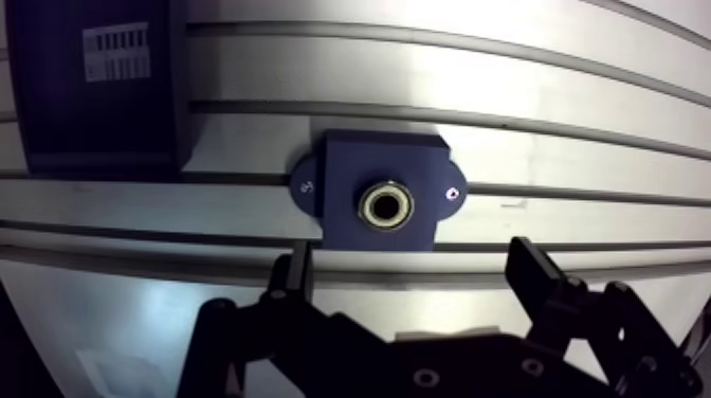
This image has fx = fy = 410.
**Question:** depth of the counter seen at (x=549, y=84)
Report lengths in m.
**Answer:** 0.241 metres

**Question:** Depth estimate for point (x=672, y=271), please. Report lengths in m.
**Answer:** 0.319 metres

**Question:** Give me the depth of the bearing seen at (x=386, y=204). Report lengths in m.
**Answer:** 0.249 metres

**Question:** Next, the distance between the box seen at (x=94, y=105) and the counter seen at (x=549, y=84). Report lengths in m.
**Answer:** 0.308 metres

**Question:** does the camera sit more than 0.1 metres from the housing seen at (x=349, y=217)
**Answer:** yes

